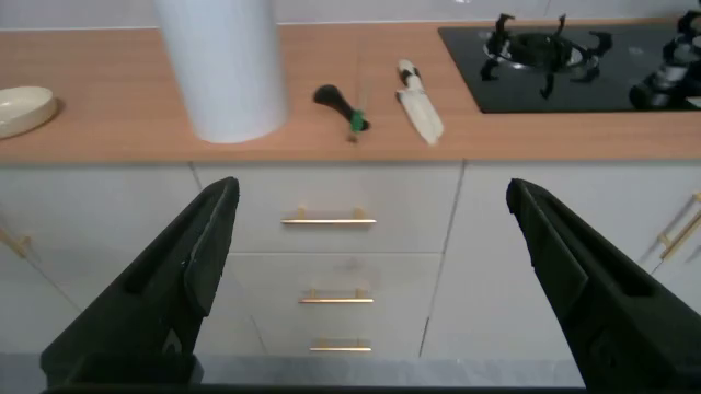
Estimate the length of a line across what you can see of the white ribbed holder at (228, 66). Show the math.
True size: about 13.4 cm
Opposite edges: (174, 75), (280, 58)
Size in the image = sqrt((280 - 174)^2 + (75 - 58)^2) = 107 px
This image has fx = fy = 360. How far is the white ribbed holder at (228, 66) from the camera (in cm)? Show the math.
Depth = focal length * true size / size in the image = 360 * 13.4 / 107 = 45.1 cm
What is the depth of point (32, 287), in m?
0.759
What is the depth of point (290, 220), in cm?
56.8
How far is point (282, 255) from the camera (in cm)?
63.8
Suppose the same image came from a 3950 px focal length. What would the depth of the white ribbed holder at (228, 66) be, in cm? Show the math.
Depth = focal length * true size / size in the image = 3950 * 13.4 / 107 = 494.7 cm
